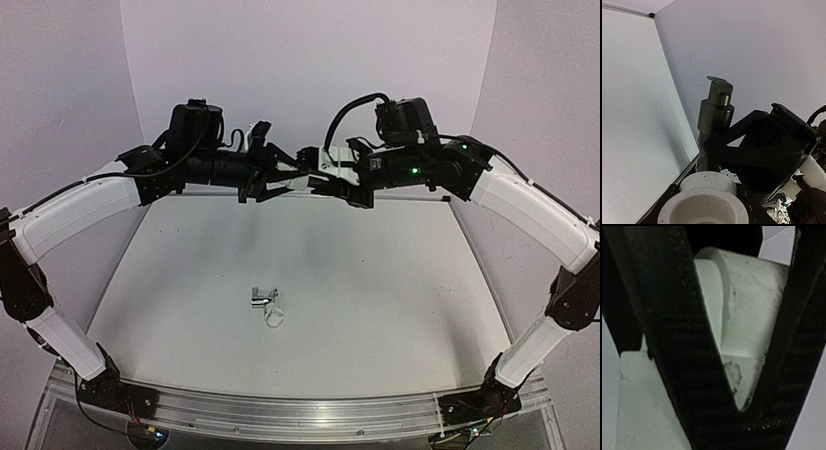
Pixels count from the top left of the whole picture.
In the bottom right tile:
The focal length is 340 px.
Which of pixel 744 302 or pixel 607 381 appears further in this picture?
pixel 607 381

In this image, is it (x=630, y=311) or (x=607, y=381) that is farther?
(x=607, y=381)

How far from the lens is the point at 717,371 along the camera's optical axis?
0.193ft

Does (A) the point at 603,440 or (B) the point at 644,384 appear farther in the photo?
(A) the point at 603,440

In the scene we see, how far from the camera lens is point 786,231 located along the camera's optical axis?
0.799 metres

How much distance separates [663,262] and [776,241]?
81.3cm

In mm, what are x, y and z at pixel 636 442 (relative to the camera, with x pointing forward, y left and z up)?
(70, 17, -23)

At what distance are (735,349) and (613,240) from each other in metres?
0.031

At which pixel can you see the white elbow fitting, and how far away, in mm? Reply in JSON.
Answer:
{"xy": [647, 422], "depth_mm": 68}

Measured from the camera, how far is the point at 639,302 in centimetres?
5.4

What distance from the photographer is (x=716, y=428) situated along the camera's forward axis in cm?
6.0

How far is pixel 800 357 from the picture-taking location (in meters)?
0.066

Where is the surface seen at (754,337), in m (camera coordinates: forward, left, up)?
(0.068, -0.008, 0.000)

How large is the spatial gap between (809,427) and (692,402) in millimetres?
612

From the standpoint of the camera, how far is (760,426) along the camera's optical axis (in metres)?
0.064

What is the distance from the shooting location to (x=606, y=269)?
0.098 metres

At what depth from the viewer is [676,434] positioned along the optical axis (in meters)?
0.066
